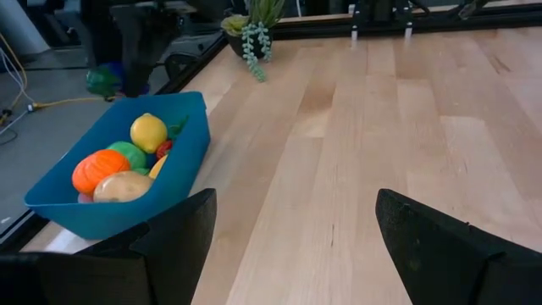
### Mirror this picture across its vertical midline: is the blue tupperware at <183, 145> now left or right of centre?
right

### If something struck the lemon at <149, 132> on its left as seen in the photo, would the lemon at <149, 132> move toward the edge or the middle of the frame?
the middle

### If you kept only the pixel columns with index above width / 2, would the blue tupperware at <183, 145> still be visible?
no

